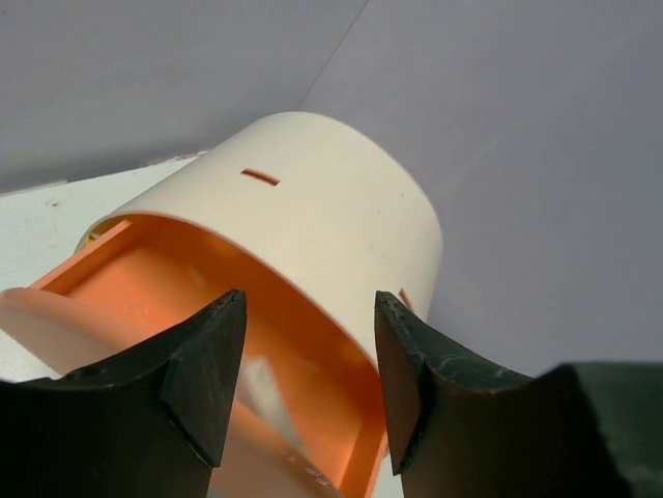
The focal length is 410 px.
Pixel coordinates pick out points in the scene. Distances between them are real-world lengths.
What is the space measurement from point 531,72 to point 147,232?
431mm

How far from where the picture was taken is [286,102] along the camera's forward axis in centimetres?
61.5

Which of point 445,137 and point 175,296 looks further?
point 445,137

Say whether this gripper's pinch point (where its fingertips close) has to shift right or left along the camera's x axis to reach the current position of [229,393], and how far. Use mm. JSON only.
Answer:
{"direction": "left", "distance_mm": 23}

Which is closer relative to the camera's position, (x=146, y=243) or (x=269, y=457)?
(x=269, y=457)

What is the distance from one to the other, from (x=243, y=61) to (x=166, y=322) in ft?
1.192

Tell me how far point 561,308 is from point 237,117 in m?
0.498

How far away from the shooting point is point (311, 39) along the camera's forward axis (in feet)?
1.708

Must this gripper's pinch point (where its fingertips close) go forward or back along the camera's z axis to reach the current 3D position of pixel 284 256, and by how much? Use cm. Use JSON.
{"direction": "forward", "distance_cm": 4.6}

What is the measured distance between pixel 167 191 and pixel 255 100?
1.270 ft

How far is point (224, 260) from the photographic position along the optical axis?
0.840 ft

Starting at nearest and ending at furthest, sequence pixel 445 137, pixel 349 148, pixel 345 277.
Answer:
pixel 345 277 < pixel 349 148 < pixel 445 137

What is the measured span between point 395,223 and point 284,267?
0.338ft

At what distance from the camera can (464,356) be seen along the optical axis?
86 millimetres

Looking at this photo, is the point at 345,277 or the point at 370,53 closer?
the point at 345,277

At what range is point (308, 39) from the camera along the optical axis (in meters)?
0.517

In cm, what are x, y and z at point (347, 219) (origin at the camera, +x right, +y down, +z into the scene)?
(1.4, -1.9, 23.7)

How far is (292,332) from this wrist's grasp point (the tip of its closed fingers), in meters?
0.113

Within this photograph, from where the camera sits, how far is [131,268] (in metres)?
0.230

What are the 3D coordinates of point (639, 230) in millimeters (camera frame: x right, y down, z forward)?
(338, -24, 430)

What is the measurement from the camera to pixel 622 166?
42.1 cm

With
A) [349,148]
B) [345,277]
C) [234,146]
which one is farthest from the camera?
[349,148]

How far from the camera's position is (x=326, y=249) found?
0.700 feet

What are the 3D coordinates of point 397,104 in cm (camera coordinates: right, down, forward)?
(9.9, -20.0, 54.6)

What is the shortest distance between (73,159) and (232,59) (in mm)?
206

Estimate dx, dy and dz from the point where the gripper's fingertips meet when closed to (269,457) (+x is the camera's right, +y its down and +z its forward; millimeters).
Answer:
(-15, 60, 2)

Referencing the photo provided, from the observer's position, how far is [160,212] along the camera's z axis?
0.200 metres
